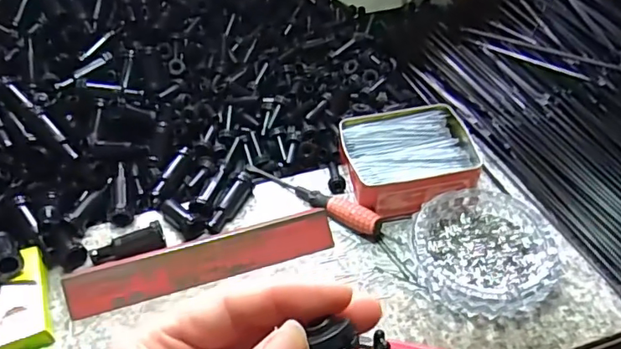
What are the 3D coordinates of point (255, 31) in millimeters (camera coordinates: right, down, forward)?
(-69, -179, 685)

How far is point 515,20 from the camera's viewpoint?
70.0 cm

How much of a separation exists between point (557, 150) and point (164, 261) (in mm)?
417

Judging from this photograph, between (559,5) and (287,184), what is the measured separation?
1.351 ft

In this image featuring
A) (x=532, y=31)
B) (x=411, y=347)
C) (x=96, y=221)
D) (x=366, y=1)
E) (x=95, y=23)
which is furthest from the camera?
(x=366, y=1)

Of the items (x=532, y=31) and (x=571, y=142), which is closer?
(x=571, y=142)

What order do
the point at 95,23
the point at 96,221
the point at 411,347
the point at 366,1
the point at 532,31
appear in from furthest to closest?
the point at 366,1, the point at 532,31, the point at 95,23, the point at 96,221, the point at 411,347

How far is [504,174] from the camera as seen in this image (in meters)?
0.56

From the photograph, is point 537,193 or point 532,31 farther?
point 532,31

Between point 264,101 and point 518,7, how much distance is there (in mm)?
363

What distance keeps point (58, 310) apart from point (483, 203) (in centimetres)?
39.3

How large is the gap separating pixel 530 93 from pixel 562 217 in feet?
0.56

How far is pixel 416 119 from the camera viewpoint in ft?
1.84

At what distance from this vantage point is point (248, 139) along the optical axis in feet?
1.94

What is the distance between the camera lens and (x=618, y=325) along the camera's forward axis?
0.43m

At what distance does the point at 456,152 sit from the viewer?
53.6 centimetres

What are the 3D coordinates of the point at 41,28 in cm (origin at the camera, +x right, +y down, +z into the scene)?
(-28.9, -15.6, 59.1)

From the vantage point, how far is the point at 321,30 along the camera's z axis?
0.71m

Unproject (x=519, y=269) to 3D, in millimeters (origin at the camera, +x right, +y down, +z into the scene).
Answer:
(178, 81, 452)

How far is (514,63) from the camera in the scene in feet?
2.17

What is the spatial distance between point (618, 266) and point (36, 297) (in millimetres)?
505

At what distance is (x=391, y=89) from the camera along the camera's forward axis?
0.65m

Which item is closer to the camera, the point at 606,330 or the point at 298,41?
the point at 606,330
